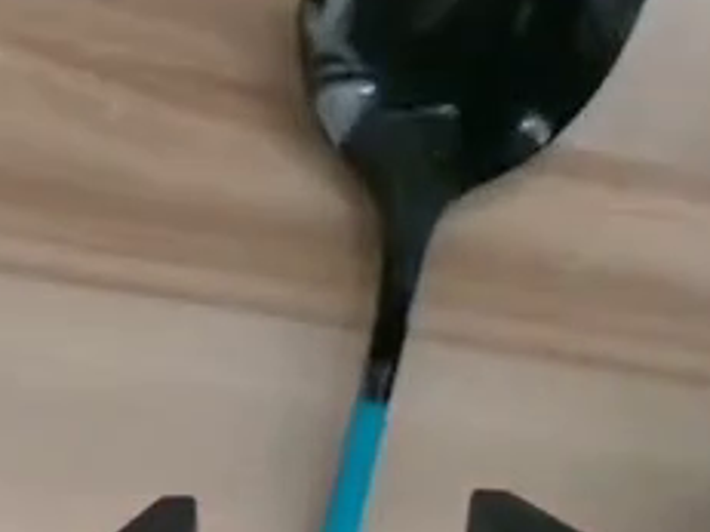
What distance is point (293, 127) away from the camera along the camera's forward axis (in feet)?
0.468

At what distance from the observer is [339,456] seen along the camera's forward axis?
15.5 cm

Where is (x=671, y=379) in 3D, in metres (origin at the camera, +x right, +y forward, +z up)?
(0.049, 0.161, -0.018)

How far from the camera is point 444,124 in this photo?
0.140 m

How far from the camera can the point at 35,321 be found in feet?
0.467

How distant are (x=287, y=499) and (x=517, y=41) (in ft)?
0.247

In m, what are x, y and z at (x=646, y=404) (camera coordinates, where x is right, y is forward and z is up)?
(0.045, 0.162, -0.022)

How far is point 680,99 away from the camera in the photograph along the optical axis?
151mm

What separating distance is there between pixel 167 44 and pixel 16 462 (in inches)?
2.62

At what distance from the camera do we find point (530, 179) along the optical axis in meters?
0.150

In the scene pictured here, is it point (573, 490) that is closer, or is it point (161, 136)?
point (161, 136)

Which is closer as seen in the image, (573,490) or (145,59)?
(145,59)

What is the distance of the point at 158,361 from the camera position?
14.7 centimetres

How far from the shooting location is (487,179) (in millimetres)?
144

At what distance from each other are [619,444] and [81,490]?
8.5cm

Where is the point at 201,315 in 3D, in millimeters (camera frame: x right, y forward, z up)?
(-23, 146, -7)

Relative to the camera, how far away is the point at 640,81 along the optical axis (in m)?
0.150

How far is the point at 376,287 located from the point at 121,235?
0.038 meters

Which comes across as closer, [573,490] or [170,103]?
[170,103]

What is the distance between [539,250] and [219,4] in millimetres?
58
